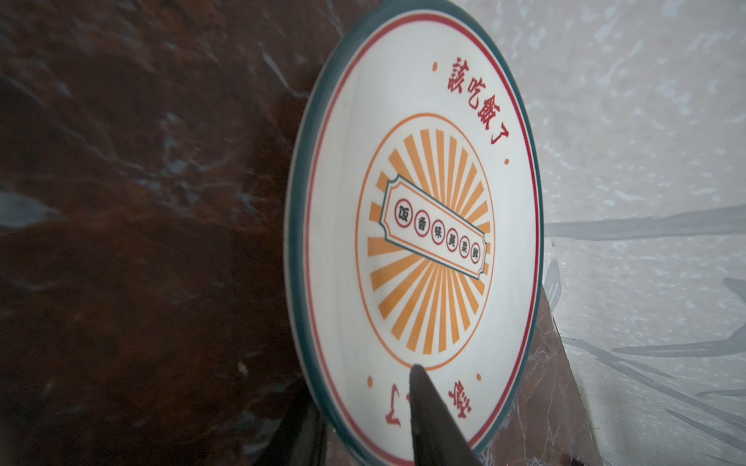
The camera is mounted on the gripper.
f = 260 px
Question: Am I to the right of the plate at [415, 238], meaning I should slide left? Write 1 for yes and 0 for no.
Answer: 0

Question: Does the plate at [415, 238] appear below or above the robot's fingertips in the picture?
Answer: In the picture, the plate at [415, 238] is above the robot's fingertips.

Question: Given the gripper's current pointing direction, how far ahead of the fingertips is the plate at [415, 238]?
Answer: About 46 millimeters along the axis.

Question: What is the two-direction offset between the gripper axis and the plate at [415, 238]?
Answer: It's 21 millimeters to the right and 30 millimeters up.

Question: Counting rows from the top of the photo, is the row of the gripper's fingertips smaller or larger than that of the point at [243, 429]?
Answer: The row number is smaller for the gripper's fingertips.

